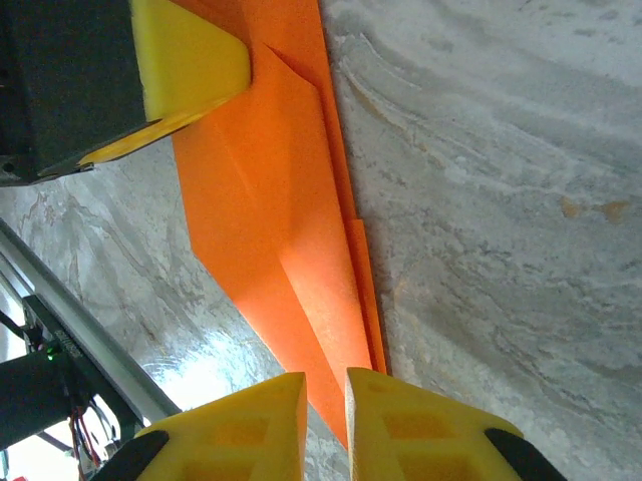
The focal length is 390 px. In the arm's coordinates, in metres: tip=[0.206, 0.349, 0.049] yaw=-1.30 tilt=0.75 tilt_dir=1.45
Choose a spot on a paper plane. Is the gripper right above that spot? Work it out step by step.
Paper plane: at (271, 220)
Spot straight below the gripper: (397, 342)
Gap right in the image ≈ -0.049 m
Gap up in the image ≈ 0.034 m
Image right, in the arm's axes = (cos(yaw), sin(yaw)) = (cos(-1.30), sin(-1.30)) = (0.267, -0.964)
Image up, in the arm's axes = (-sin(yaw), cos(yaw)) = (0.964, 0.267)
Move = gap right * image right + gap up * image up = -0.049 * (0.267, -0.964) + 0.034 * (0.964, 0.267) = (0.020, 0.056) m
Goal = tip + move = (0.206, 0.349) + (0.020, 0.056) = (0.226, 0.405) m
Distance to move = sqrt(0.020^2 + 0.056^2) = 0.059 m
Lined up (within 0.02 m)? 0.059 >= 0.02, so no
